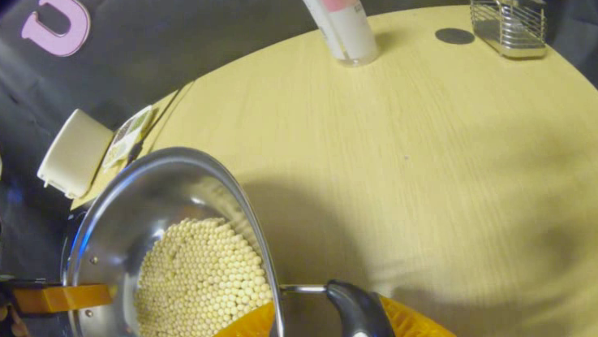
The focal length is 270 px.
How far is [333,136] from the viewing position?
26.2cm

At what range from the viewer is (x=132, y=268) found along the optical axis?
228mm

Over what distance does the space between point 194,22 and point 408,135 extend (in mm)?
465

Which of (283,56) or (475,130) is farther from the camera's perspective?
(283,56)

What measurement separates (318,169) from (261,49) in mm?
394

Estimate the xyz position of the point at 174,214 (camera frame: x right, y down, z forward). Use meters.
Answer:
(-0.125, 0.049, 0.236)

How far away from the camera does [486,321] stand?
0.360ft

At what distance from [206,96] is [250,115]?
180 millimetres

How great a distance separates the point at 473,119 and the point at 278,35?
41.7cm

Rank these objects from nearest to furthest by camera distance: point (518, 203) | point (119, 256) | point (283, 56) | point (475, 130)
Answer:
point (518, 203), point (475, 130), point (119, 256), point (283, 56)

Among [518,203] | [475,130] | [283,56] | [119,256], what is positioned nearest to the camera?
[518,203]

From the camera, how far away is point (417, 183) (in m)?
0.19

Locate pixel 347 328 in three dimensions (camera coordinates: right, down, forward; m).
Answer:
(0.018, 0.072, 0.084)

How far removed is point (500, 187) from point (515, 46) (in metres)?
0.21

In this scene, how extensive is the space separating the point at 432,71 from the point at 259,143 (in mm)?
227

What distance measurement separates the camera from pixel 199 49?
0.48 m

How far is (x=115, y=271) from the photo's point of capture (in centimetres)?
21.7

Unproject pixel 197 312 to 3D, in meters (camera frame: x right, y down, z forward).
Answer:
(-0.092, 0.135, 0.179)

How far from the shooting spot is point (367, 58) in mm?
307

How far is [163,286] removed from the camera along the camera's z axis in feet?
0.68

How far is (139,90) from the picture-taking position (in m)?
0.56

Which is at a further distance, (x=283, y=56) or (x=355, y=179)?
(x=283, y=56)

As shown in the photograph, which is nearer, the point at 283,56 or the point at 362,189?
the point at 362,189
